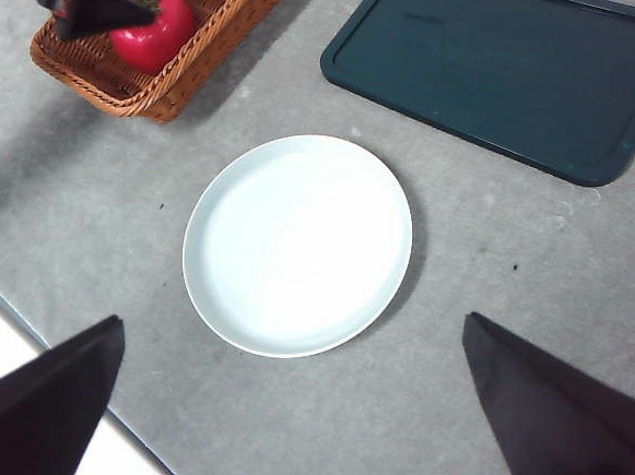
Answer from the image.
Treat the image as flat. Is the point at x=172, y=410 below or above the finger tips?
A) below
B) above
A)
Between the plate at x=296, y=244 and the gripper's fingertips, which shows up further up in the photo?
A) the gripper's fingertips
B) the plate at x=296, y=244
B)
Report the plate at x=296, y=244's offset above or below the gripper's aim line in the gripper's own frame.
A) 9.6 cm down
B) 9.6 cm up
A)
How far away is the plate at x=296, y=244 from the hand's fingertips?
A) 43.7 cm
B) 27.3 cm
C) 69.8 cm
B)
